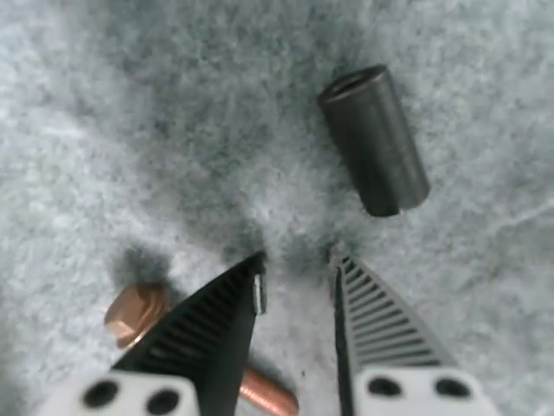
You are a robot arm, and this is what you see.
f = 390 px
the bolt at pixel (138, 314) camera distance	0.113 m.
measured depth of pixel (550, 155)	0.108 m.
pixel (441, 203) depth from viewpoint	0.113 m.
